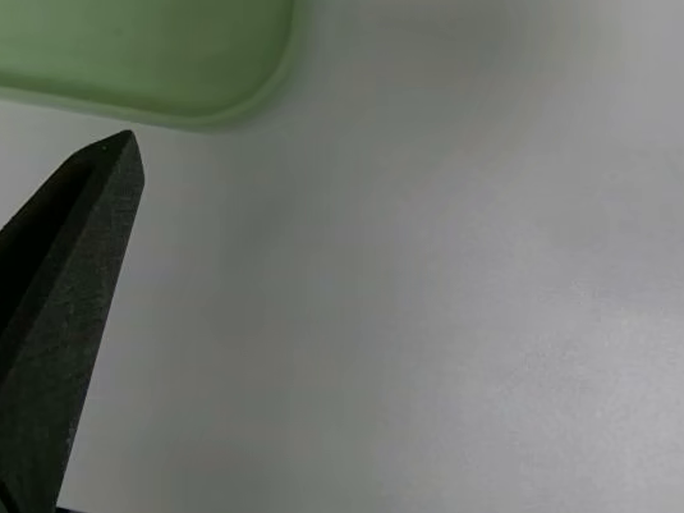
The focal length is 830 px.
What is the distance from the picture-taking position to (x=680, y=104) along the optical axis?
0.249 metres

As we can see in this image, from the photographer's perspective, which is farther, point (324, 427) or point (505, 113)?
point (324, 427)

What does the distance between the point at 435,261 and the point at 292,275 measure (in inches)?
1.87

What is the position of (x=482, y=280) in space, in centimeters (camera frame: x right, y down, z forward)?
(4.6, 0.8, 26.8)

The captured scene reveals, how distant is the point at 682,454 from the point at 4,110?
25.2 cm

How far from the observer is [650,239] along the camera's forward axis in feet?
0.845

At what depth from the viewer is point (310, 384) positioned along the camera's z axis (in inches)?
11.16

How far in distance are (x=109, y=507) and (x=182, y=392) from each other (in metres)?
0.051

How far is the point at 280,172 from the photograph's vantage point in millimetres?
271

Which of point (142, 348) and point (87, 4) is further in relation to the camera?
point (142, 348)

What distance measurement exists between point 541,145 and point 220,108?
10.4 cm

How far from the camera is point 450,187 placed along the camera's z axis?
0.866 feet

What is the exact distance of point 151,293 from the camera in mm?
286

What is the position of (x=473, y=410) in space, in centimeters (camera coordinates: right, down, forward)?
(4.4, 5.0, 27.6)

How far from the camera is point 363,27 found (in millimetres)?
259

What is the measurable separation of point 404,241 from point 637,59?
92 mm

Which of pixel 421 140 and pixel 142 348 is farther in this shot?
pixel 142 348

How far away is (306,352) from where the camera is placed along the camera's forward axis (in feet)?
0.923

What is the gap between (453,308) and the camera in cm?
27.1

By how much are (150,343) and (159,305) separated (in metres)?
0.014

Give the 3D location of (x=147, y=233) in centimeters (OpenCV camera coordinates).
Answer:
(-6.5, -0.8, 28.2)
